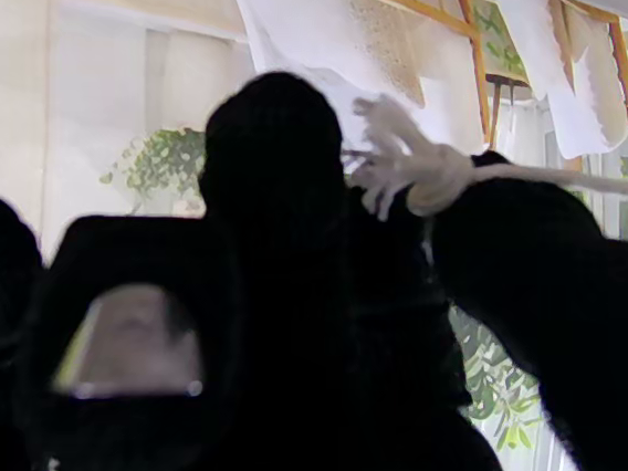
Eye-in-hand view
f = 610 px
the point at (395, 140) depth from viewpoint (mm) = 95
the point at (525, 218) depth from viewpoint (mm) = 88
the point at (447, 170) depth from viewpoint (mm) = 97
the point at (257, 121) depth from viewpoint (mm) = 80
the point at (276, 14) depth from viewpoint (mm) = 455
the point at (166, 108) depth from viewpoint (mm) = 394
